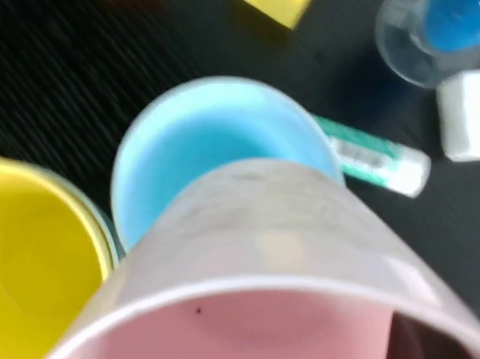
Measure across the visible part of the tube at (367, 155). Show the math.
True size ≈ 2.1 cm
Edges: (360, 179), (374, 136)
Size in pixels = √((374 - 360)² + (179 - 136)²) = 45 px
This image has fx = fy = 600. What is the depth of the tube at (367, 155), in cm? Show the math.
Depth = focal length · true size / size in pixels = 600 · 2.1 / 45 = 28.0 cm
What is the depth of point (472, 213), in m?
0.281
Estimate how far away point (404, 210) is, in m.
0.280
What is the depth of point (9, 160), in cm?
28.1
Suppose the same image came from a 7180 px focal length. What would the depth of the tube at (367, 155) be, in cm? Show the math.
Depth = focal length · true size / size in pixels = 7180 · 2.1 / 45 = 335.1 cm
